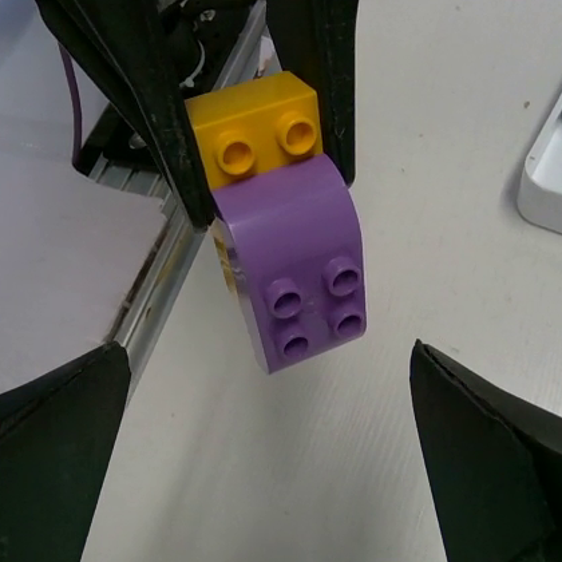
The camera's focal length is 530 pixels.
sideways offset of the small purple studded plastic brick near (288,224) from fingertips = Right by 0.6 cm.
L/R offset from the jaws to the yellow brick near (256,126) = Left by 0.2 cm.
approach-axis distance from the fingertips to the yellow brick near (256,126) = 2.9 cm.
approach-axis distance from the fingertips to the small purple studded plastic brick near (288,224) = 1.2 cm.
